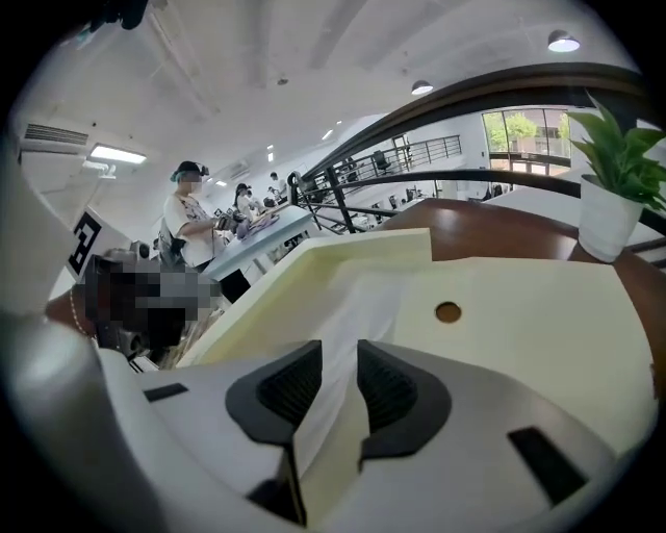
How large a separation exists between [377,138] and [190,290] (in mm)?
720

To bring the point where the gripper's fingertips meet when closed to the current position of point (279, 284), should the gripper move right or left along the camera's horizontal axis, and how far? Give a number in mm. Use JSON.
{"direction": "left", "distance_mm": 76}

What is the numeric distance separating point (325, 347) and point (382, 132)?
0.673 meters

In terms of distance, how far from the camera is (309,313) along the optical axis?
22.3 centimetres

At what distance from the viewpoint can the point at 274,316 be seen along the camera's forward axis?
8.29 inches

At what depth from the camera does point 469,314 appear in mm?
125

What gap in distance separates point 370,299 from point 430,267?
0.094 metres

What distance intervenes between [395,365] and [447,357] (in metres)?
0.084

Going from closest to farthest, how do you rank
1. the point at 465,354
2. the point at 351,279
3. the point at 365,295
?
the point at 465,354 → the point at 365,295 → the point at 351,279

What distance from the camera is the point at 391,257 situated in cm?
22.8

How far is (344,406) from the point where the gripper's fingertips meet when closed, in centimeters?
6.8

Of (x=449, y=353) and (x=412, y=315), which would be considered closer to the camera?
(x=449, y=353)

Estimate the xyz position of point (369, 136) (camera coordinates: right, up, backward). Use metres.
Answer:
(0.134, 0.517, -0.521)

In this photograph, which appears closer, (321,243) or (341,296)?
(341,296)

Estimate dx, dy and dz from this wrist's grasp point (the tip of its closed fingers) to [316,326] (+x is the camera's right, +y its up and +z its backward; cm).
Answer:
(-1.9, -2.7, -9.3)

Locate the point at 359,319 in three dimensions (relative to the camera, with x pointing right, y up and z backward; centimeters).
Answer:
(2.8, -6.4, -18.2)

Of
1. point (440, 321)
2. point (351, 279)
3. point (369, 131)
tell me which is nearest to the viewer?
point (440, 321)

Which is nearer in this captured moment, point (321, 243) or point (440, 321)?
point (440, 321)

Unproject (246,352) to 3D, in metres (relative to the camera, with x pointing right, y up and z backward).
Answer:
(-0.115, -0.111, -0.170)

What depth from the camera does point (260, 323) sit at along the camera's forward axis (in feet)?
0.645

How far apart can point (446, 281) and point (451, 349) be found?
3.38 inches

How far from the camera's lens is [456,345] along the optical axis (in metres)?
0.111

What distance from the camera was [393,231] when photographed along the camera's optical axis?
21.1 centimetres

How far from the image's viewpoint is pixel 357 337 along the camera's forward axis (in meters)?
0.162

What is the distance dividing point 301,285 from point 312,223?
654 mm

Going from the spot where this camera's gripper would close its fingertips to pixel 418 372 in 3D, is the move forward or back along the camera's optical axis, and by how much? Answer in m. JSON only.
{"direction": "back", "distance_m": 0.049}

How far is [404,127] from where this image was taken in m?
0.384
